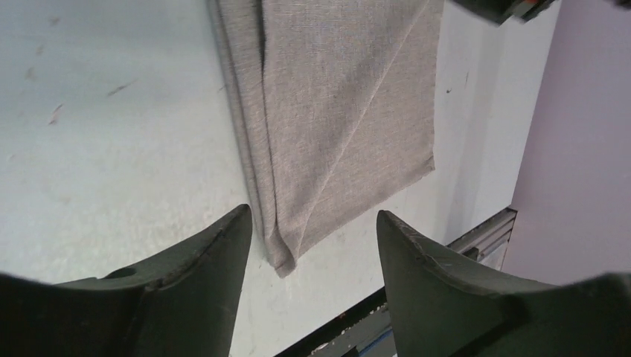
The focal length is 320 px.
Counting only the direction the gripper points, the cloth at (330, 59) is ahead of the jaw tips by 157 mm.
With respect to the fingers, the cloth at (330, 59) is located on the right.
